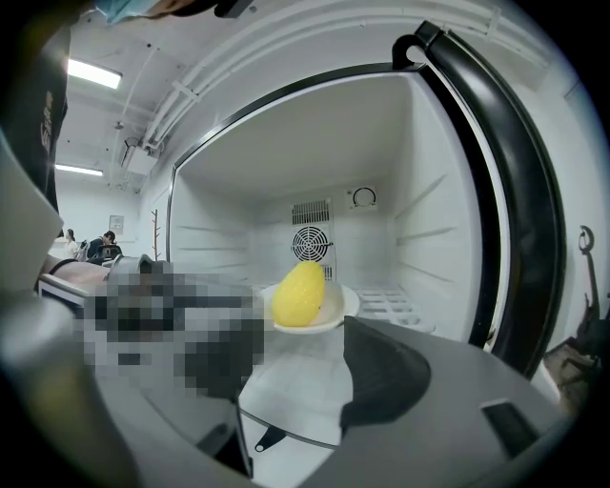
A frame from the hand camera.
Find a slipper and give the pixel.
I can't find the slipper in this picture.

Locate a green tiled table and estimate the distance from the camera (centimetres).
I don't see a green tiled table.

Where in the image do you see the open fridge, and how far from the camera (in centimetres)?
(430, 238), 11 cm

